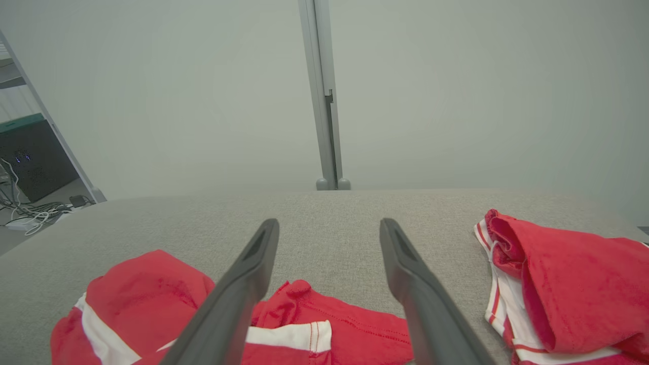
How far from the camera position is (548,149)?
0.65 meters

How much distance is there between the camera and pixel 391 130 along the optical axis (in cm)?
70.2

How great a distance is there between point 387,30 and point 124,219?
696mm

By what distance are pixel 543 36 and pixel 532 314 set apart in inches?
25.45

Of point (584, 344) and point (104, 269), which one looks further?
point (104, 269)

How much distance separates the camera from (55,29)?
711 mm

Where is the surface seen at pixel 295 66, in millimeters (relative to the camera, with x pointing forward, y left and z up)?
(665, 71, 358)

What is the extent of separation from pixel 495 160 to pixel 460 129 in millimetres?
141

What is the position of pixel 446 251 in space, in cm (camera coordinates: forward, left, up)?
(29.6, -14.9, -6.1)

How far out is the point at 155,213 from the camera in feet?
1.57

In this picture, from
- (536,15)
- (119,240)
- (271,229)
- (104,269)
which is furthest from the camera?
(536,15)

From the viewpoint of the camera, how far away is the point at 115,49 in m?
0.72

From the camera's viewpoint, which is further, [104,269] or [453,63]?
[453,63]

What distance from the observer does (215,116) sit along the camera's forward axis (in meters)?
0.78

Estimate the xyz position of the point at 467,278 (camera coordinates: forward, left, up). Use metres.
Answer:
(0.259, -0.154, -0.082)

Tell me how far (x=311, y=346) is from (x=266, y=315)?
0.05 meters

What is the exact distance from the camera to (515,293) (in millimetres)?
229

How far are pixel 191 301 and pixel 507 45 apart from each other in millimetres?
773

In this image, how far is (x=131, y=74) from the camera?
2.464ft

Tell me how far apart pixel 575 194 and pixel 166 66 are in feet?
3.31

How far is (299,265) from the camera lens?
0.990 feet

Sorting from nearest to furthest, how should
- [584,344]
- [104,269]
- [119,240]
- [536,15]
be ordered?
[584,344] < [104,269] < [119,240] < [536,15]

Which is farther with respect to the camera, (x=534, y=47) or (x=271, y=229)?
(x=534, y=47)
